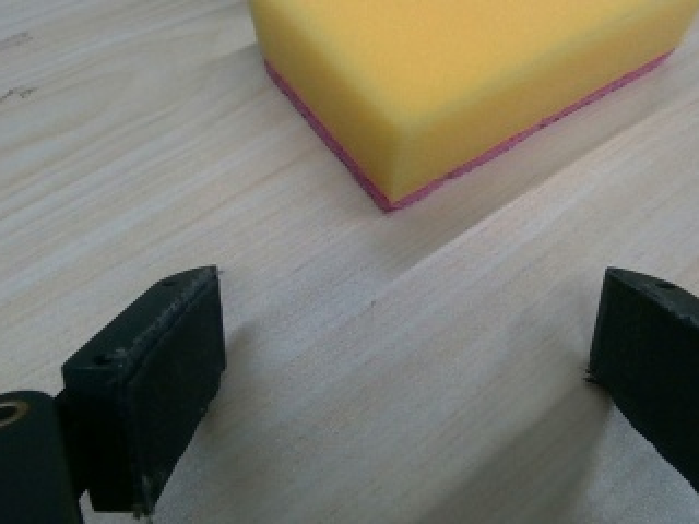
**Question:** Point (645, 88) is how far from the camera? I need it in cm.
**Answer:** About 14.1cm.

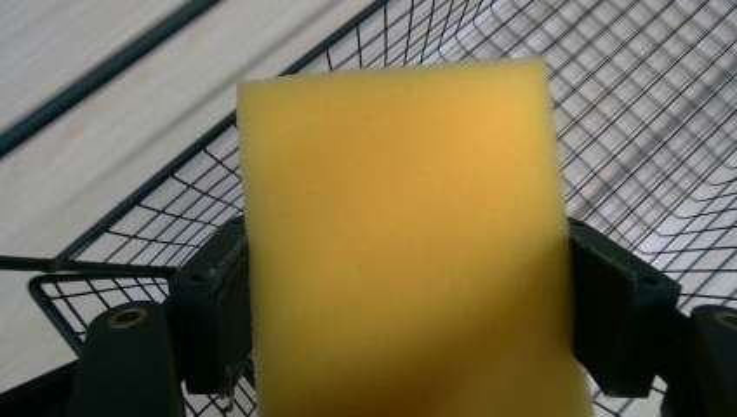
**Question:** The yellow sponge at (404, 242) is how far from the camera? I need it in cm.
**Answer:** About 7.2cm.

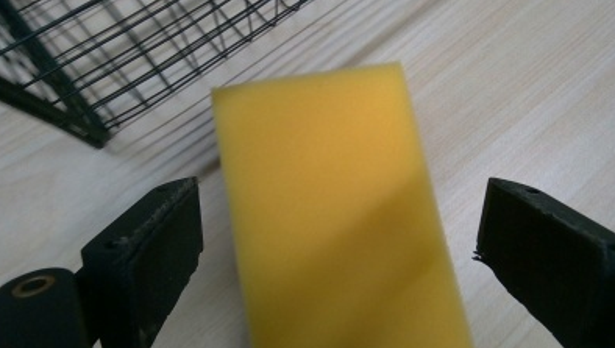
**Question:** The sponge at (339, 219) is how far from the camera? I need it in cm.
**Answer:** About 11.3cm.

